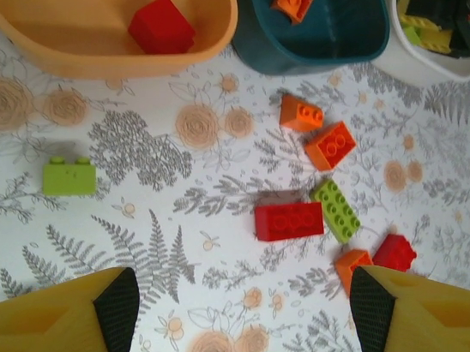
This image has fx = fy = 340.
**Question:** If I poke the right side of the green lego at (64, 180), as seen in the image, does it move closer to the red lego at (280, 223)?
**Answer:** no

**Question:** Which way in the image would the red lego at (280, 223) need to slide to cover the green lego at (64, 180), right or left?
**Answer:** left

